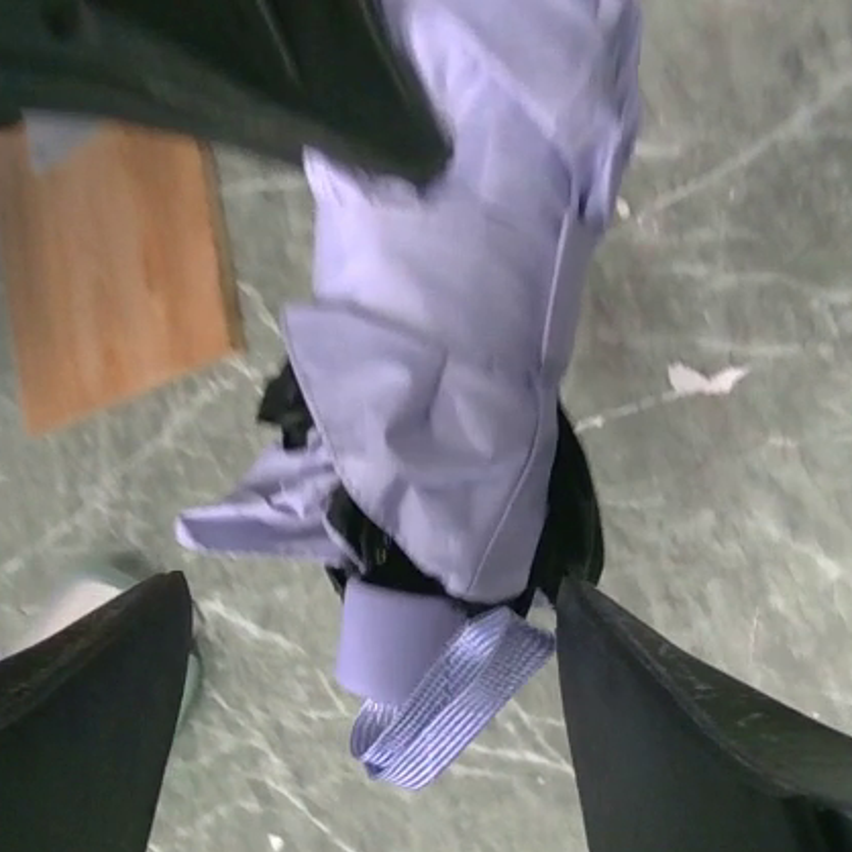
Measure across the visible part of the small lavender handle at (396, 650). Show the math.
Actual size: about 2.2 cm
Opposite edges: (385, 704), (408, 594)
Size in the image = sqrt((408 - 385)^2 + (704 - 594)^2) = 112 px
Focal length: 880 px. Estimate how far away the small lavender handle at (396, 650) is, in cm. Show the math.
Depth = focal length * actual size / size in the image = 880 * 2.2 / 112 = 17.3 cm
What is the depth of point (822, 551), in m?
0.342
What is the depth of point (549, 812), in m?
0.416
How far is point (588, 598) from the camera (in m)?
0.130
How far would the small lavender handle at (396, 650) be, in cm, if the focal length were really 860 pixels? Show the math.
Depth = focal length * actual size / size in the image = 860 * 2.2 / 112 = 16.9 cm
